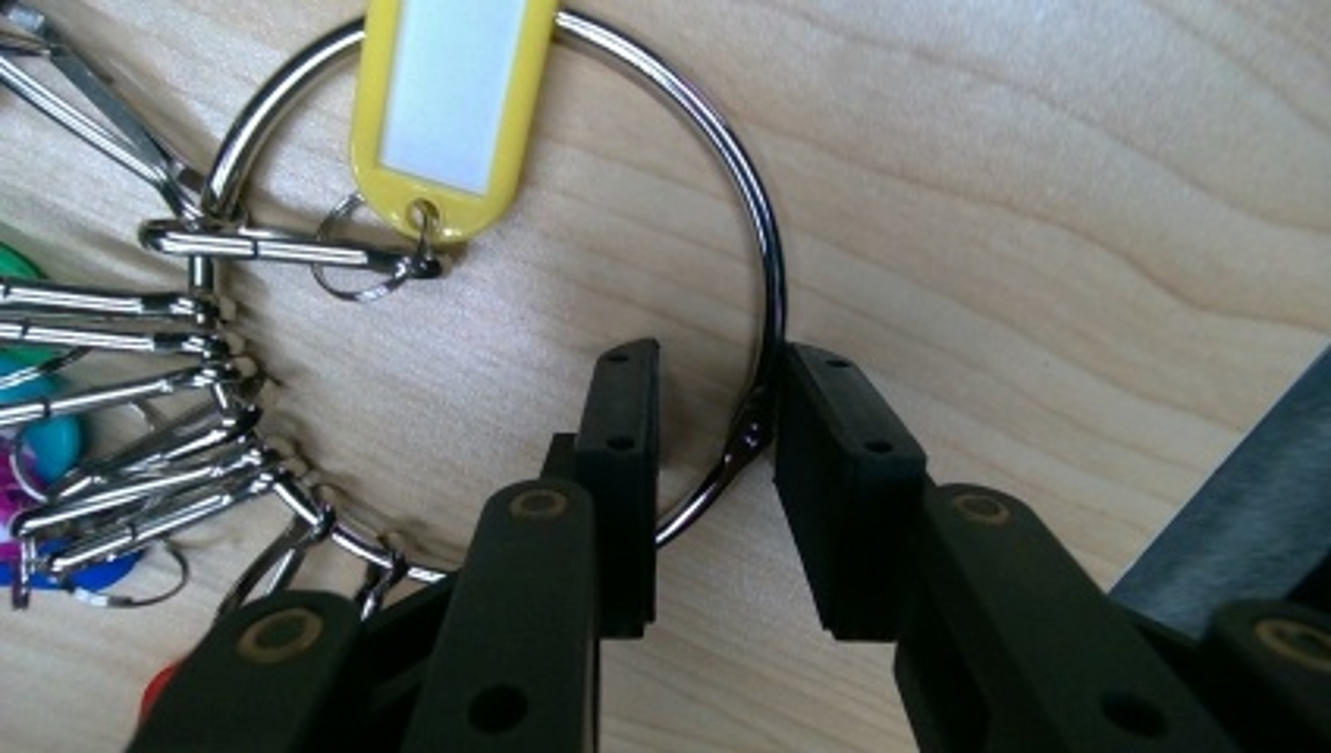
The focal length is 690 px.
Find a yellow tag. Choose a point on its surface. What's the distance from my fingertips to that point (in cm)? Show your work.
Where the fingertips would meet: at (718, 416), depth: about 11.2 cm
Yellow tag: at (450, 51), depth: about 8.3 cm
Forward = object depth - fingertip depth = 8.3 - 11.2 = -2.9 cm
Right of the fingertips: about -3.5 cm
Down from the fingertips: about -4.6 cm
Distance = sqrt(forward^2 + right^2 + down^2) = sqrt((-2.9)^2 + (-3.5)^2 + (-4.6)^2) = 6.5 cm
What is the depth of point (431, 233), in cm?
9.2
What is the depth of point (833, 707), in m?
0.133
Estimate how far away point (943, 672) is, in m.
0.064
